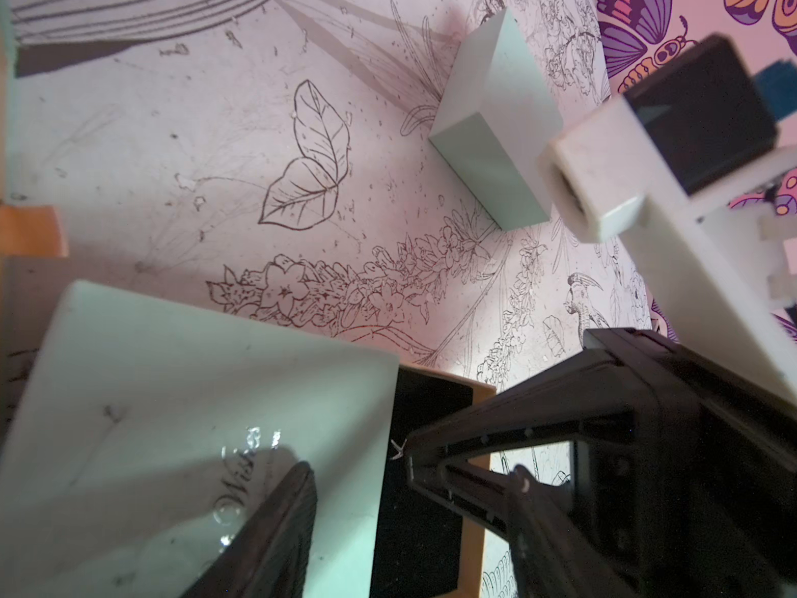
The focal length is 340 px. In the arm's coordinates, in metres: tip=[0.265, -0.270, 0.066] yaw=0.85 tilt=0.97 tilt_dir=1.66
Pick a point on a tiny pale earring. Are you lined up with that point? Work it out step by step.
Tiny pale earring: pixel (399, 450)
Going straight down, the gripper lands at: (362, 465)
Offset right in the picture ≈ 0.028 m
Offset up in the picture ≈ -0.003 m
Picture right, in the arm's axes = (cos(yaw), sin(yaw)) = (cos(0.85), sin(0.85)) = (0.660, 0.751)
Picture up, in the arm's axes = (-sin(yaw), cos(yaw)) = (-0.751, 0.660)
Move = offset right × picture right + offset up × picture up = 0.028 × (0.660, 0.751) + (-0.003) × (-0.751, 0.660) = (0.021, 0.019) m
New position = tip + move = (0.265, -0.270) + (0.021, 0.019) = (0.286, -0.251) m
Distance to move = √(0.021² + 0.019²) = 0.028 m
Lined up (within 0.02 m)? 0.028 ≥ 0.02, so no
